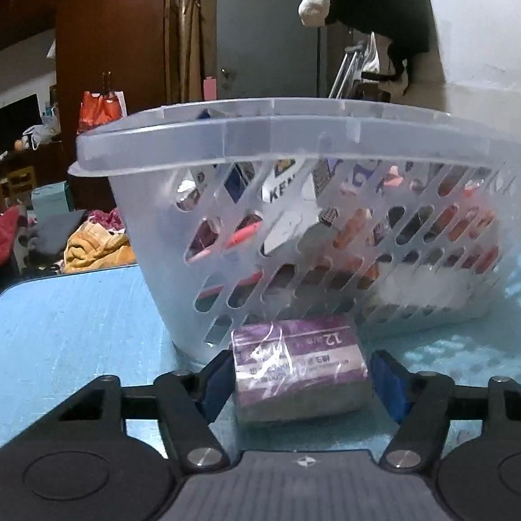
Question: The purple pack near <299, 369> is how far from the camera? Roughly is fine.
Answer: Maybe 0.14 m.

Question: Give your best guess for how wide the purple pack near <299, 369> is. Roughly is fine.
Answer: I'd put it at 0.06 m.

